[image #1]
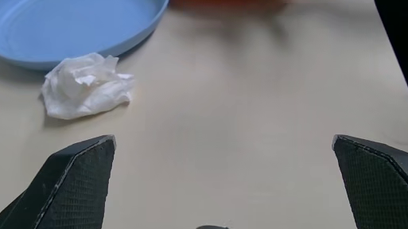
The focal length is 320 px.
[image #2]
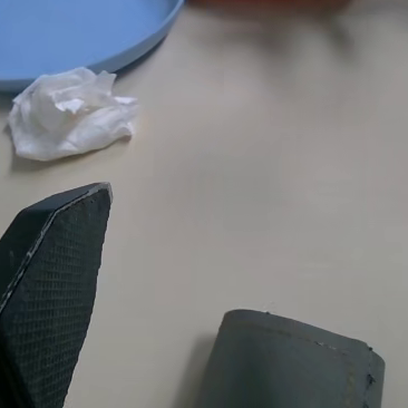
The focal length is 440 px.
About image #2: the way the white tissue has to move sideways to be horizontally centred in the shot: right.
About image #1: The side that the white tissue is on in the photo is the left.
